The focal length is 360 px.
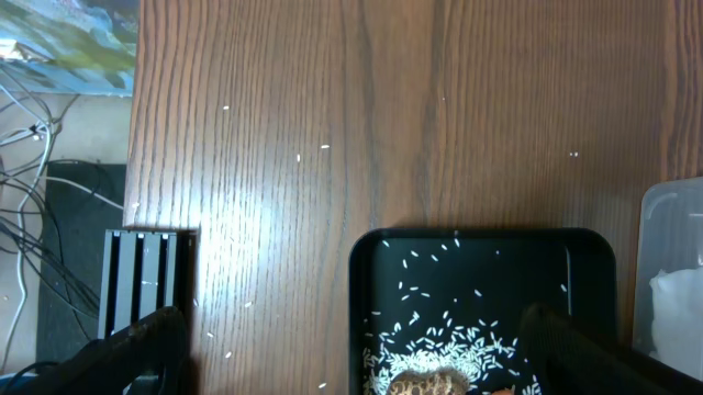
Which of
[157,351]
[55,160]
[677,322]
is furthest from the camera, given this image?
[55,160]

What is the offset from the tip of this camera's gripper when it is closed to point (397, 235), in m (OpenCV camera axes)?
(0.035, -0.005, 0.186)

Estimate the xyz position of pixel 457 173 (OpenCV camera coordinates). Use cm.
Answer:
(8.5, -2.0, 29.4)

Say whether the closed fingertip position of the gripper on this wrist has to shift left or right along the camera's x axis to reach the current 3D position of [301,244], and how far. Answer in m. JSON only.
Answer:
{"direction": "left", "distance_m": 0.043}

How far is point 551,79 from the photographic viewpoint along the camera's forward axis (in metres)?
0.294

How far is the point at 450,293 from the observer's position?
0.287m

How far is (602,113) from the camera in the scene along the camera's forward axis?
29.2 centimetres

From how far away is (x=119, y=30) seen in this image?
29.01 inches

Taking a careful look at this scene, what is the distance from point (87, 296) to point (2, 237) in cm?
34.3

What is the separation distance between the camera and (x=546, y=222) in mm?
290

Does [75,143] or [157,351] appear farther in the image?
[75,143]

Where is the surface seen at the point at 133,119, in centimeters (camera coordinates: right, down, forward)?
(-18.9, -6.8, 30.4)

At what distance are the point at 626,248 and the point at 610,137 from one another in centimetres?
9.1

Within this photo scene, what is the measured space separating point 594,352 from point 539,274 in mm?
240

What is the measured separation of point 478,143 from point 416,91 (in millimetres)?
67

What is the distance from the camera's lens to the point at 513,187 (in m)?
0.292

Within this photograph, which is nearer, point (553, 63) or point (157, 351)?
point (157, 351)

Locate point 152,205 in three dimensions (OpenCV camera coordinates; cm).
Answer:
(-17.2, 0.6, 30.2)

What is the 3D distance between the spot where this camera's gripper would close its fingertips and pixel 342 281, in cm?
20.2

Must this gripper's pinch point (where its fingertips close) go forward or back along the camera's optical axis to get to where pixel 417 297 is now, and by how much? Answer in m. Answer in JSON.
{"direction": "forward", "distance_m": 0.192}

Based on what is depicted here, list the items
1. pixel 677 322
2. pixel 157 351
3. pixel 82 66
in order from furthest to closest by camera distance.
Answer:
pixel 82 66
pixel 677 322
pixel 157 351

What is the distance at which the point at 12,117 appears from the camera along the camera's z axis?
3.812 ft

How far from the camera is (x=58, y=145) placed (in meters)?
1.159

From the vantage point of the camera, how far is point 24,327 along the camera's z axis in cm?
112.5

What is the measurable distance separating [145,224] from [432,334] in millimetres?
256

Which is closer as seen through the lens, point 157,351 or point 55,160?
point 157,351

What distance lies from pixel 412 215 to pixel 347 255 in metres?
0.062
